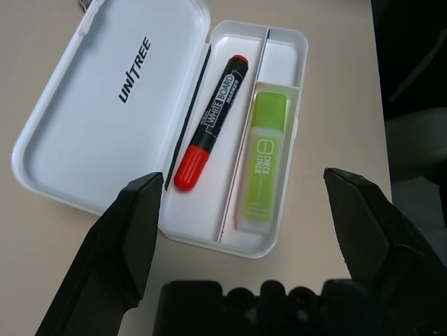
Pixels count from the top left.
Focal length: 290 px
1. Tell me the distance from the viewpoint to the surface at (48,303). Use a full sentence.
Along the camera's viewing axis, the surface at (48,303) is 177 millimeters out.
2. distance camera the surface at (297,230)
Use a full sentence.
The camera depth at the surface at (297,230) is 204 millimeters.
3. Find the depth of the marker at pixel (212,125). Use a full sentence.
The marker at pixel (212,125) appears at a camera distance of 214 millimeters.
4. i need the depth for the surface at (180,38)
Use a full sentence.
Seen from the camera, the surface at (180,38) lies at a depth of 228 millimeters.
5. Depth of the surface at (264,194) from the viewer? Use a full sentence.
The z-distance from the camera to the surface at (264,194) is 201 millimeters.
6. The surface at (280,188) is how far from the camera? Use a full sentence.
The camera depth at the surface at (280,188) is 209 millimeters.
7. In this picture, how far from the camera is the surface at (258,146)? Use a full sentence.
The camera is separated from the surface at (258,146) by 210 millimeters.
